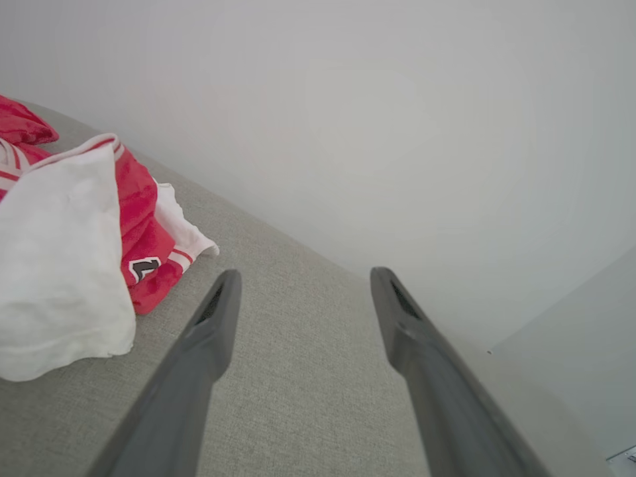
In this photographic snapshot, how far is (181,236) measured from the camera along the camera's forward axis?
283 millimetres

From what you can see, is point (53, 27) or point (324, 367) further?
point (53, 27)

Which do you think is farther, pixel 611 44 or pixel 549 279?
pixel 549 279

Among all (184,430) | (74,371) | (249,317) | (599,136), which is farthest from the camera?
(599,136)

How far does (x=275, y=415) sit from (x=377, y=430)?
9.9 cm

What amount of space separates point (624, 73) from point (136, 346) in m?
0.731

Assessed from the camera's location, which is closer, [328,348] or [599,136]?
[328,348]

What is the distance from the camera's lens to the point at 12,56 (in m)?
0.454

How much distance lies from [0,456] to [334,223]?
20.40 inches

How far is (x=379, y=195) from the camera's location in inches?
23.11

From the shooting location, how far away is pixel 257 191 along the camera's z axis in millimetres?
575

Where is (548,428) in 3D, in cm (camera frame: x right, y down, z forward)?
(32.0, 26.6, 46.2)

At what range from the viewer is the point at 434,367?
71 millimetres

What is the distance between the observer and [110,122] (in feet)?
1.664

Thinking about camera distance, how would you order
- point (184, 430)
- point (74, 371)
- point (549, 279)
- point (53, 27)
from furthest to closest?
1. point (549, 279)
2. point (53, 27)
3. point (74, 371)
4. point (184, 430)

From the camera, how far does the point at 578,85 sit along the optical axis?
50.2cm

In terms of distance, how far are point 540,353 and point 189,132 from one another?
3.267ft

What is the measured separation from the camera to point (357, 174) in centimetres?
56.5

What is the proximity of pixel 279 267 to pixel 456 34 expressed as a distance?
0.412 m

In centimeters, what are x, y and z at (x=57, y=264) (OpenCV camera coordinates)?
(-13.2, 1.3, 16.1)

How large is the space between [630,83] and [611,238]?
0.304 meters

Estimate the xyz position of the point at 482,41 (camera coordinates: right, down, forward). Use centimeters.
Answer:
(23.7, -28.5, 46.7)

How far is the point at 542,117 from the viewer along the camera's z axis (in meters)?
0.528
